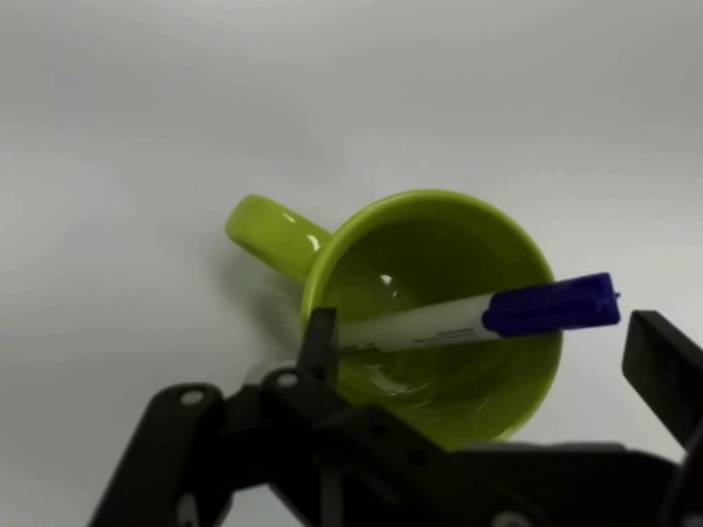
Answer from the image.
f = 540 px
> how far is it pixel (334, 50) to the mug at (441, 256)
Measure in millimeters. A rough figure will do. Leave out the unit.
125
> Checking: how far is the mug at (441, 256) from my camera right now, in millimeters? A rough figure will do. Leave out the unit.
222
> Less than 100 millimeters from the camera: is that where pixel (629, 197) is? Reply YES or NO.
NO
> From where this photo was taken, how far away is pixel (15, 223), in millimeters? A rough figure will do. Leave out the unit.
253
